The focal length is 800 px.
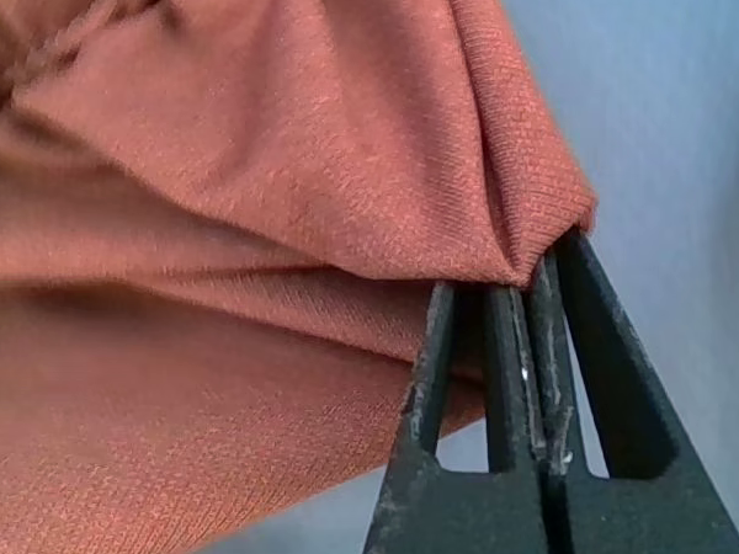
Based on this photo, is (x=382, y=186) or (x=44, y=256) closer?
(x=382, y=186)

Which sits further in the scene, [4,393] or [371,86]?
[4,393]

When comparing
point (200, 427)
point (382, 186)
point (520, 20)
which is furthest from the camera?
point (520, 20)

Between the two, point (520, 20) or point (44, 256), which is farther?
point (520, 20)

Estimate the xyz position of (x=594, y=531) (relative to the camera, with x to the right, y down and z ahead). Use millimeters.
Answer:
(22, 25, 75)

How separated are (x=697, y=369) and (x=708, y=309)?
0.018 m

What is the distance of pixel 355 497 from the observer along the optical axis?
234mm

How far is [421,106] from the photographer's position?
5.29 inches

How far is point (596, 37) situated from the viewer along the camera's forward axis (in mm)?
232

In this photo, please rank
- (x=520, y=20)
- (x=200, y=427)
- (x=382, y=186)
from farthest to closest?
(x=520, y=20) → (x=200, y=427) → (x=382, y=186)

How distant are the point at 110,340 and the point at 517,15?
147mm

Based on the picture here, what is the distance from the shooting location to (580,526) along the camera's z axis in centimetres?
7.6

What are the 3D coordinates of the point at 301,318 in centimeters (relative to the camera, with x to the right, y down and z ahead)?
(-1.3, 0.9, 16.5)

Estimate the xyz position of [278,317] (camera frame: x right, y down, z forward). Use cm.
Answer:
(-1.8, 0.8, 16.7)

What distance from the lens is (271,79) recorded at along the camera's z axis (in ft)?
0.516

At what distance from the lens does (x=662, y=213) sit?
230 millimetres

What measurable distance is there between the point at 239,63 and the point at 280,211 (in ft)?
0.132

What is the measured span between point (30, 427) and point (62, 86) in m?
0.076

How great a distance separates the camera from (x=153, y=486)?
167 mm

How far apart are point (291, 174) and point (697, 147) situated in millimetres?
145

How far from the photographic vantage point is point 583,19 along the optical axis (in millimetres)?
232

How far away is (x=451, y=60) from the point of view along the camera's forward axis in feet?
0.448

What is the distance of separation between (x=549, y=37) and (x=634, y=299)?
8.3 cm
